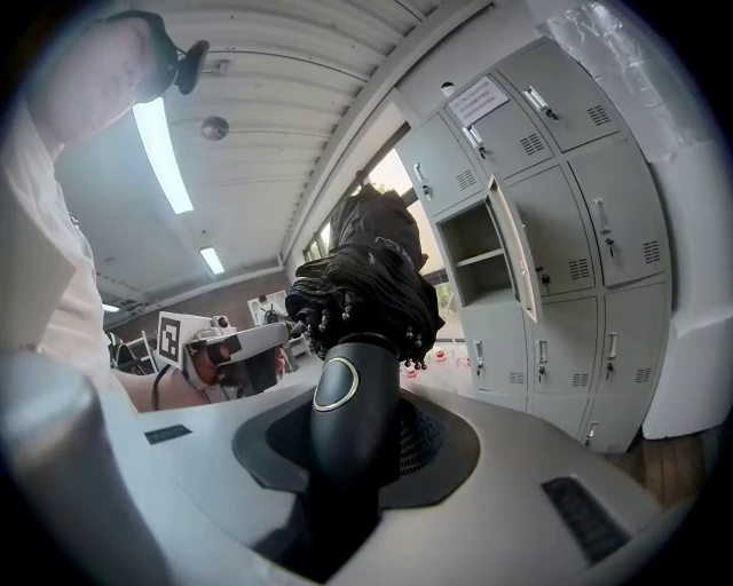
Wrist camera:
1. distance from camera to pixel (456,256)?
Approx. 815 mm.
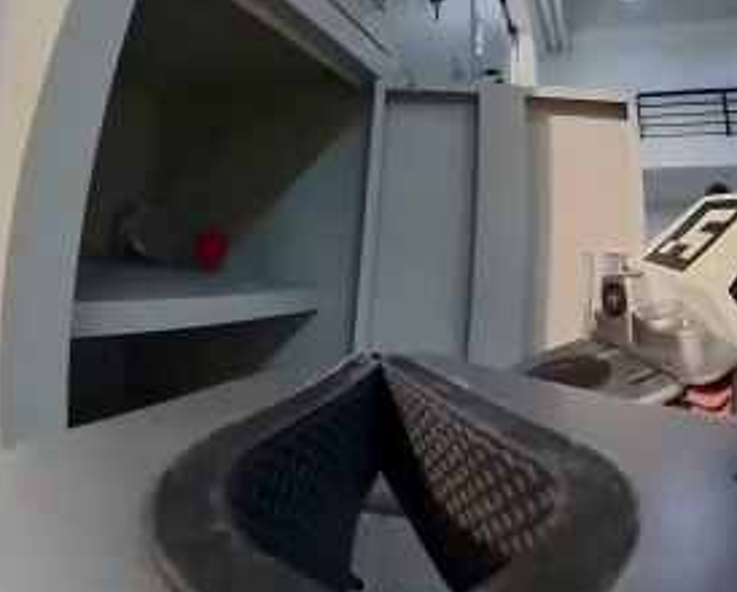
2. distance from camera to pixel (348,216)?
Approx. 402 mm.
